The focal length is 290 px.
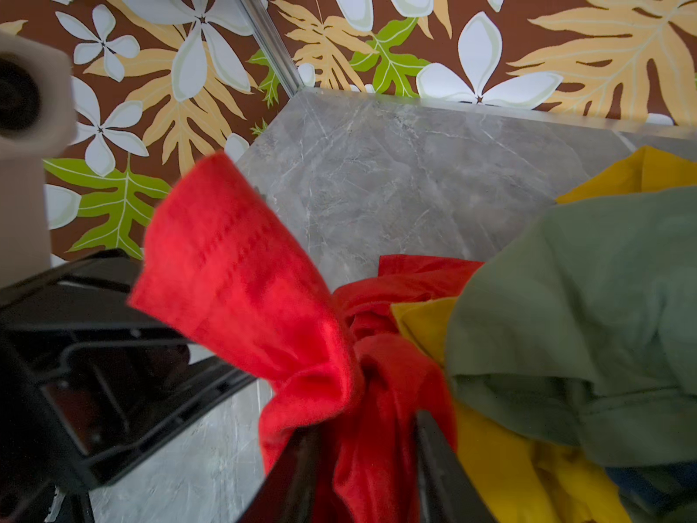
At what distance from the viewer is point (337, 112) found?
1.923 ft

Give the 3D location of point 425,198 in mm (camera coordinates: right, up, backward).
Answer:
(106, 81, -395)

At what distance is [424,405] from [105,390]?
0.107 m

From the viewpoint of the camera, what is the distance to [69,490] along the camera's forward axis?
0.353 ft

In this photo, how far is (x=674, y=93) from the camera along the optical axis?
0.983 ft

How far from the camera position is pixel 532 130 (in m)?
0.373

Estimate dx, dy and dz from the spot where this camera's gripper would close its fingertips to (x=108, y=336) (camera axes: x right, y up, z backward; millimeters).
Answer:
(-80, 28, -3)

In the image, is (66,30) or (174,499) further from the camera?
(66,30)

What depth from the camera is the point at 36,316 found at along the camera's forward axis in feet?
0.299

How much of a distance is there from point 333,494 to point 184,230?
2.77 inches

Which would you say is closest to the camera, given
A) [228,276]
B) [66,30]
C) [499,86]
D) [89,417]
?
[228,276]

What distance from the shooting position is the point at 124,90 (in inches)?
21.37

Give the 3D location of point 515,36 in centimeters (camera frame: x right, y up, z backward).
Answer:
(21.1, 26.6, -35.9)

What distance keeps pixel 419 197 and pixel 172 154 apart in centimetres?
53.3

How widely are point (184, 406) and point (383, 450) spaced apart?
79 millimetres

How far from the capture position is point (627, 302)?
13.5 centimetres

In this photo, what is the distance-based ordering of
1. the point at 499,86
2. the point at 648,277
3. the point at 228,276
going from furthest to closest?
the point at 499,86
the point at 648,277
the point at 228,276

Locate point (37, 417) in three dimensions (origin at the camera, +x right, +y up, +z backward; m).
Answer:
(-0.097, -0.046, -0.097)

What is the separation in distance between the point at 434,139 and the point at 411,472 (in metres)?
0.443

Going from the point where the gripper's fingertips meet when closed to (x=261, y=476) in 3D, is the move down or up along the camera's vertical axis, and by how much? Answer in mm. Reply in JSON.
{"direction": "down", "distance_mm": 161}

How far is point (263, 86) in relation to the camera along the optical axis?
712 millimetres

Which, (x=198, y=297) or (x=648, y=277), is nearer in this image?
(x=198, y=297)

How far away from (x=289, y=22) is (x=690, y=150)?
26.41 inches

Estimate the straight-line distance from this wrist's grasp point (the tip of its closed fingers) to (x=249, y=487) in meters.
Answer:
0.299

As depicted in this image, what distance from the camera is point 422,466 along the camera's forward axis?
75 millimetres

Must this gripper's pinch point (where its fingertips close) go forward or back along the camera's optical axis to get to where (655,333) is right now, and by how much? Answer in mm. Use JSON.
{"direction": "forward", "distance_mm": 33}

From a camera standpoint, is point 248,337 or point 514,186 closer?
point 248,337
